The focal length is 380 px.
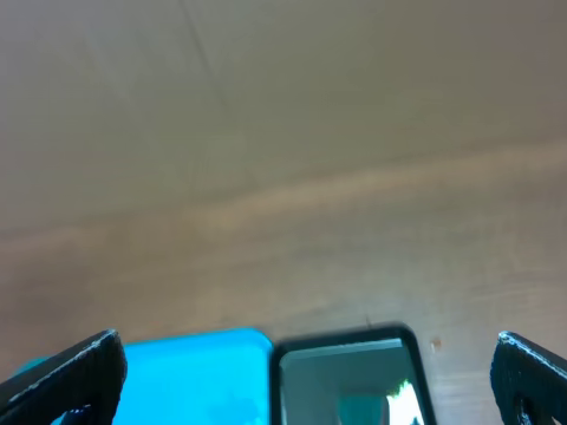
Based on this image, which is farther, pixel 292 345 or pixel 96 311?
pixel 96 311

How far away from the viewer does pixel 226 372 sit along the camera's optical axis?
0.55 metres

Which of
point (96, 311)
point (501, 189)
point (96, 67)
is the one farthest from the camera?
point (96, 311)

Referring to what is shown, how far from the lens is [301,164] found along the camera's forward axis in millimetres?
683

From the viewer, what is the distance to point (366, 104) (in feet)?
1.96

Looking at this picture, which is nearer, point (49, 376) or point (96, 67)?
point (49, 376)

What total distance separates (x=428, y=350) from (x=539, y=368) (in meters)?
0.46

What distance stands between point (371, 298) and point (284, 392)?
0.584ft

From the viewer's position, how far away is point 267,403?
503 mm

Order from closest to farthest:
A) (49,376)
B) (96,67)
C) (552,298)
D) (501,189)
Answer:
(49,376) → (552,298) → (96,67) → (501,189)

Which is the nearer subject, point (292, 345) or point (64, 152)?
point (292, 345)

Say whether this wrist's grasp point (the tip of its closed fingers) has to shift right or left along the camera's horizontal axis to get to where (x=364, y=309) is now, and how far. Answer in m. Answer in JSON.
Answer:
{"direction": "right", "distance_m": 0.112}

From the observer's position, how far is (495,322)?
1.587 ft

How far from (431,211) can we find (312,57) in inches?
12.32

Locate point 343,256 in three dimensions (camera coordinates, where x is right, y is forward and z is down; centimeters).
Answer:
(9.8, 61.6, 7.2)

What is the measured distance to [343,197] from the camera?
697 millimetres

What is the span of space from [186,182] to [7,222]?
0.37 meters

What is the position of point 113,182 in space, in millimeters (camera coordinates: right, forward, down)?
(-299, 697, -54)

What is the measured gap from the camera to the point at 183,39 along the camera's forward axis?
1.686ft

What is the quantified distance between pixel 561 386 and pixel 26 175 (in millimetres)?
786

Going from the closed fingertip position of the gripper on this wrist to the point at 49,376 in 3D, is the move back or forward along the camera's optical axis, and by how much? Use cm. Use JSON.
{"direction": "back", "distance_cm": 2.3}

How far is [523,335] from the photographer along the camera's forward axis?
46.4 cm

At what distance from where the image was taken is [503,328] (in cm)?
47.6

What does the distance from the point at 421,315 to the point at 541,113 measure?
16.17 inches

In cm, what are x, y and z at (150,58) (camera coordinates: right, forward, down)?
(-18.0, 53.0, -21.0)

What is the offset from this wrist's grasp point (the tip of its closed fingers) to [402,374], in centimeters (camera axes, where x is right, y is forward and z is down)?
(14.5, 38.0, 17.1)

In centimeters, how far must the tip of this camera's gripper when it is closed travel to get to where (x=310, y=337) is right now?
47.4
